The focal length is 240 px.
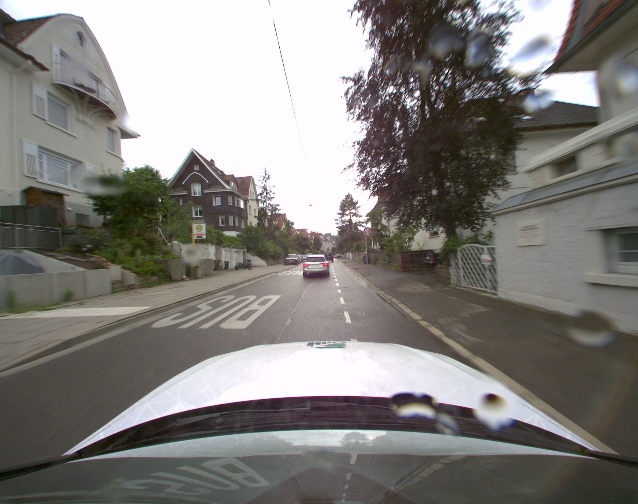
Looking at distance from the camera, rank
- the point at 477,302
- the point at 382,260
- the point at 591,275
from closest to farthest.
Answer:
the point at 591,275 < the point at 477,302 < the point at 382,260

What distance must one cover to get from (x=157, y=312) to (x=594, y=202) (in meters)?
9.06

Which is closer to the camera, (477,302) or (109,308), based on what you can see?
(477,302)

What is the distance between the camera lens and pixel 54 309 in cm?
631

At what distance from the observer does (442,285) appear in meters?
8.19

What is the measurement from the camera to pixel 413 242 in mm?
20374

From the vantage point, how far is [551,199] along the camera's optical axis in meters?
4.44

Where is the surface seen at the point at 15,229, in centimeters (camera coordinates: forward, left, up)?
(924, 1193, 80)

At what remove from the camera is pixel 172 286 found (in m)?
10.8

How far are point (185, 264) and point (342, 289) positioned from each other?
10.9m

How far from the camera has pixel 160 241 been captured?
14612 mm

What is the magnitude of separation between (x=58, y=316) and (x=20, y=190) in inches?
400

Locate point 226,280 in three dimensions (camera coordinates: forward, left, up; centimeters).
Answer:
(1256, 509, -155)

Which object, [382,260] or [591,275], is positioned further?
[382,260]

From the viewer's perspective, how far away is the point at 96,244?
1128 cm

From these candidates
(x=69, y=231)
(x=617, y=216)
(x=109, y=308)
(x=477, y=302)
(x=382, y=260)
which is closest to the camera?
(x=617, y=216)

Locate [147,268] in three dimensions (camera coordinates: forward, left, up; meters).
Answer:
(11.56, 8.51, -0.87)

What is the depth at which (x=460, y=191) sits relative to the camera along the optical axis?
8.21m

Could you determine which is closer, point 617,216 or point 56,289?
point 617,216

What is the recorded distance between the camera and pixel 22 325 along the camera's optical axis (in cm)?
486

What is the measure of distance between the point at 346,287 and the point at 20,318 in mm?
9192

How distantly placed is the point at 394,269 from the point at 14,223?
1795 centimetres

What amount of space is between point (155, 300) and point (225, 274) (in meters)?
9.86
